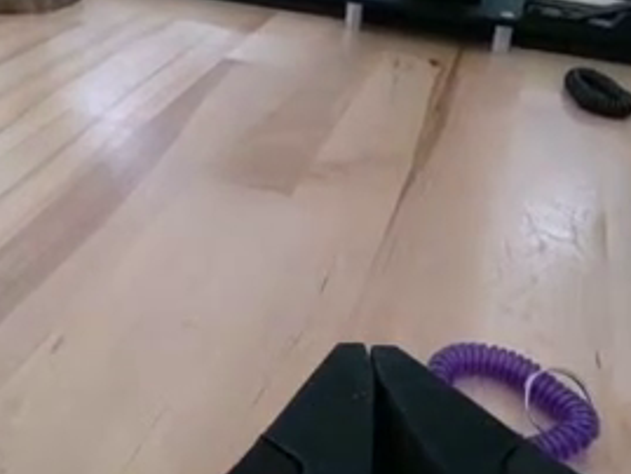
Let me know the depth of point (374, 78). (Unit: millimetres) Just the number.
477

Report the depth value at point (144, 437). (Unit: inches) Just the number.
8.7

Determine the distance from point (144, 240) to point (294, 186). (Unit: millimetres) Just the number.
80

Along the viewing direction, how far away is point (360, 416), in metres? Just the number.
0.081

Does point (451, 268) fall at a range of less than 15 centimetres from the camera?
no

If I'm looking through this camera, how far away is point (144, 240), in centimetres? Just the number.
30.6

